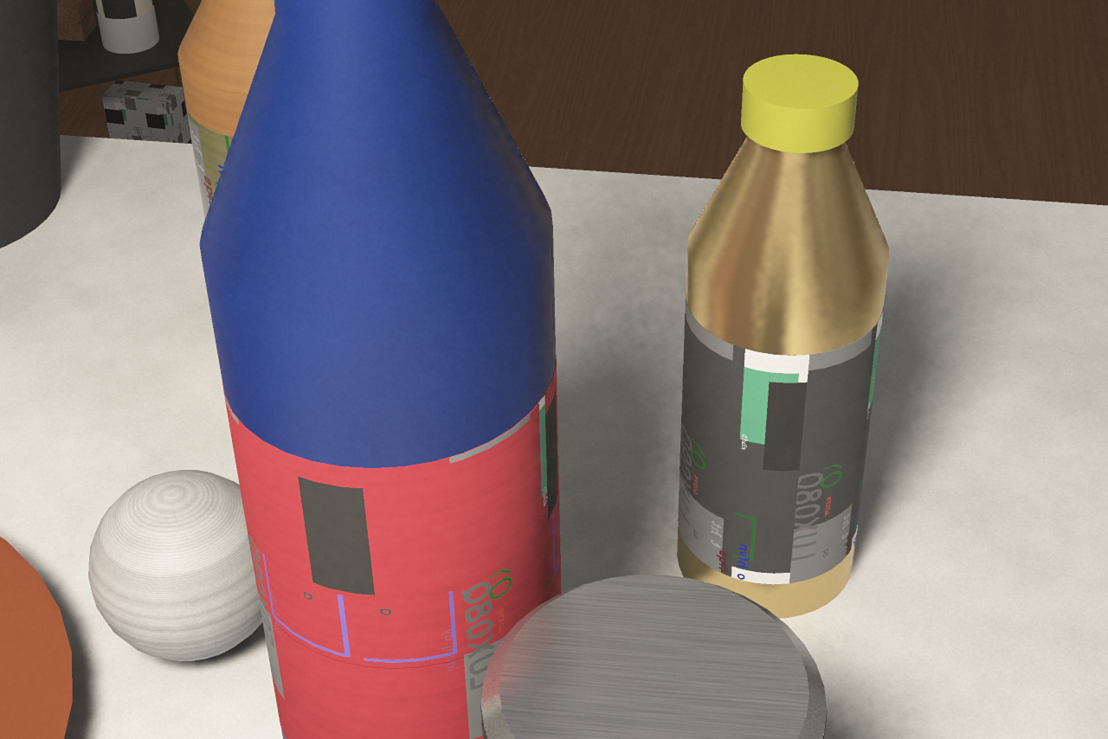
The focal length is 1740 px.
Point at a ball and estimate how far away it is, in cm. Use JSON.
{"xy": [177, 567], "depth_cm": 49.3}
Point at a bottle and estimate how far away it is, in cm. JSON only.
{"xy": [781, 347], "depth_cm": 47.5}
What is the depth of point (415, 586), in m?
0.389
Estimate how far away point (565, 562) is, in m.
0.559
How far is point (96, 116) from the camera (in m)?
2.293
